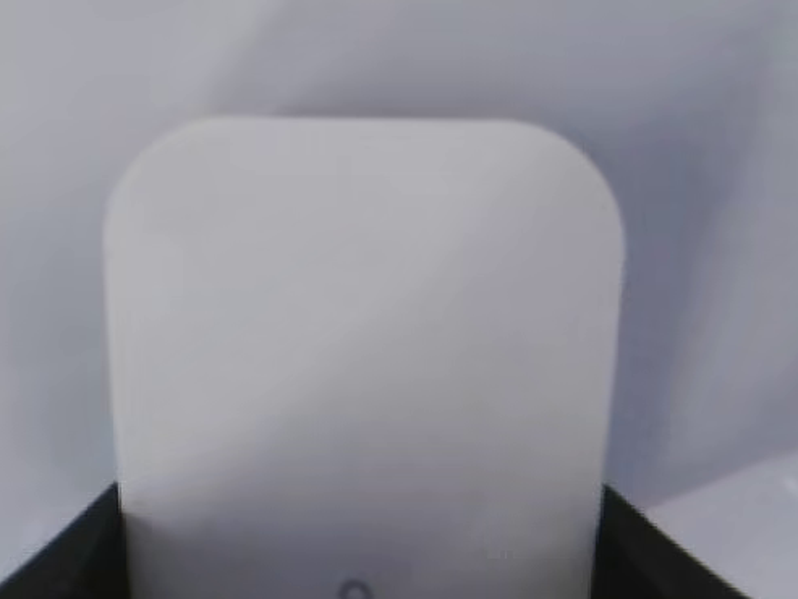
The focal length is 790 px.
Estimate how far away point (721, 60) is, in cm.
11.4
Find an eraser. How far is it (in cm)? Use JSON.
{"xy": [360, 373], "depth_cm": 9.8}
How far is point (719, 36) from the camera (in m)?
0.113
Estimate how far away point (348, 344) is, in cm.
9.7
